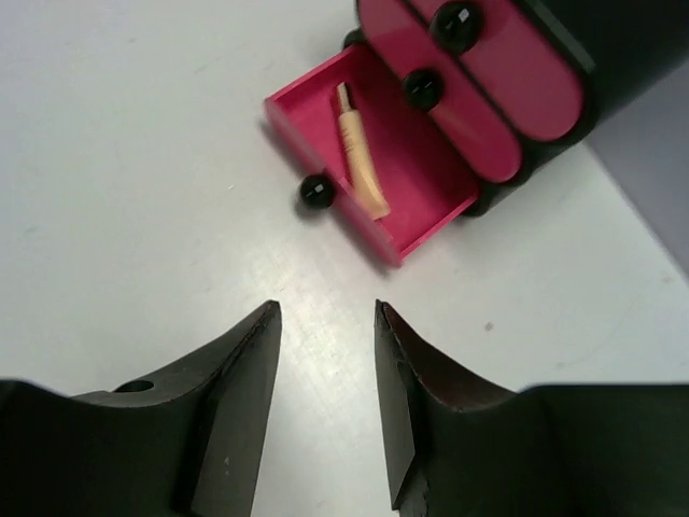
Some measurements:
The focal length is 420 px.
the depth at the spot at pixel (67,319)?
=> 12.0 in
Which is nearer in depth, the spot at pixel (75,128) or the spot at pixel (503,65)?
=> The spot at pixel (503,65)
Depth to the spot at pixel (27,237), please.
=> 12.4 in
